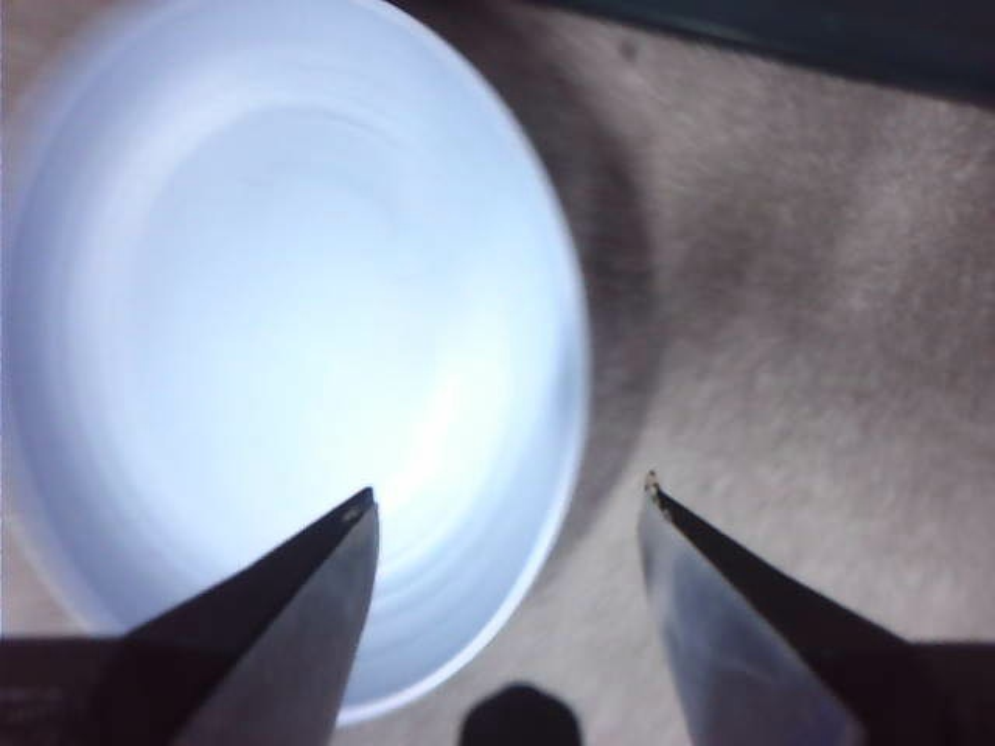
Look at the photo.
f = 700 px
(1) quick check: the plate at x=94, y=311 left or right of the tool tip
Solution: Easy: left.
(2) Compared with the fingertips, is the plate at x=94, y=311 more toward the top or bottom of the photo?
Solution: The plate at x=94, y=311 is closer to the top edge than the fingertips.
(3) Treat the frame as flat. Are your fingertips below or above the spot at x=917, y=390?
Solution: In the frame, the fingertips are below the spot at x=917, y=390.
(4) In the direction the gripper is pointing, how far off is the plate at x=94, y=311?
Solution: The plate at x=94, y=311 is 11.8 cm ahead.
